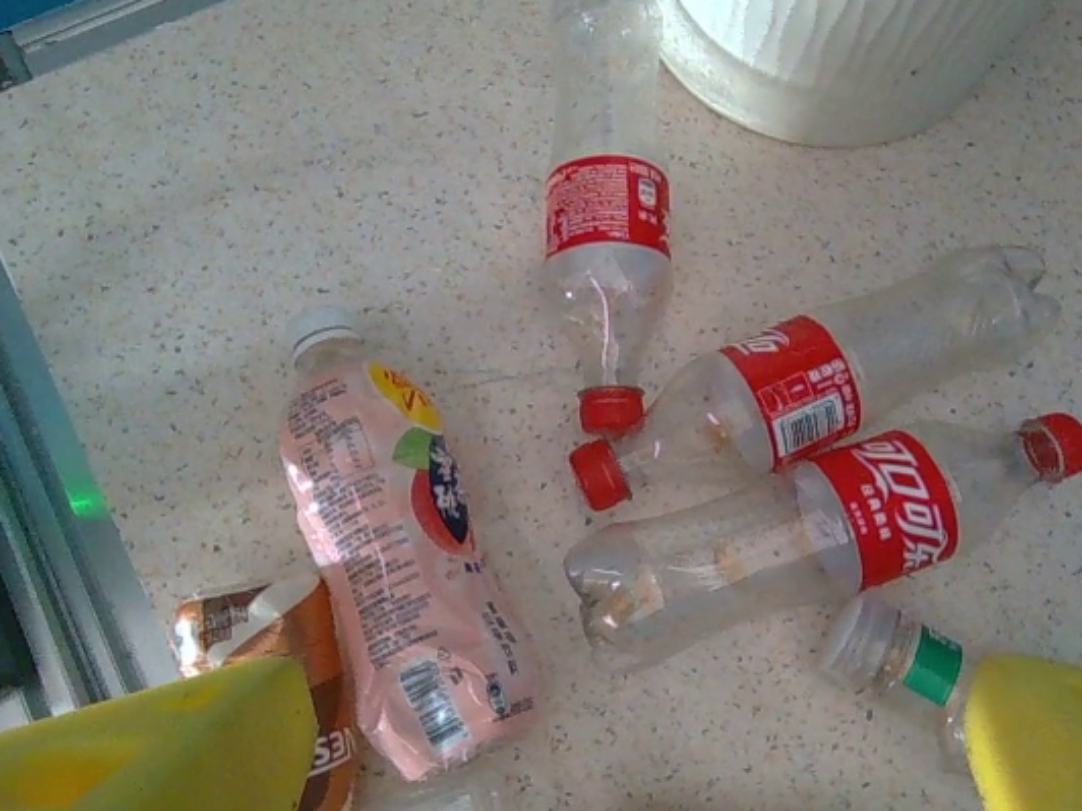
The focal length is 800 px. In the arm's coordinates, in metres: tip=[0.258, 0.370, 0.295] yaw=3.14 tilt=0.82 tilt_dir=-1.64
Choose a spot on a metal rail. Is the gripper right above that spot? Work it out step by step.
Metal rail: pixel (23, 454)
Where the gripper would land: (595, 696)
Offset right in the picture ≈ -0.288 m
Offset up in the picture ≈ 0.115 m
Picture right, in the arm's axes = (cos(yaw), sin(yaw)) = (cos(3.14), sin(3.14)) = (-1.000, 0.002)
Picture up, in the arm's axes = (-sin(yaw), cos(yaw)) = (-0.002, -1.000)
Move = offset right × picture right + offset up × picture up = -0.288 × (-1.000, 0.002) + 0.115 × (-0.002, -1.000) = (0.288, -0.116) m
New position = tip + move = (0.258, 0.370) + (0.288, -0.116) = (0.546, 0.254) m
Distance to move = √(0.288² + (-0.116)²) = 0.310 m
Lined up (within 0.02 m)? 0.310 ≥ 0.02, so no
